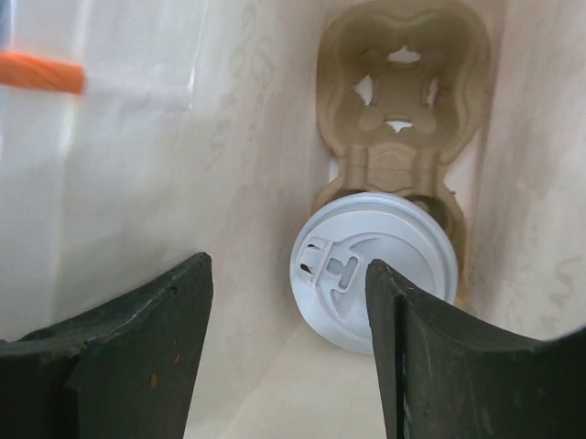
the white lid seen at [381, 219] left/right from fingers = 4.1 cm right
fingers to the white lid seen at [381, 219] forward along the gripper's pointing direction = 3.3 cm
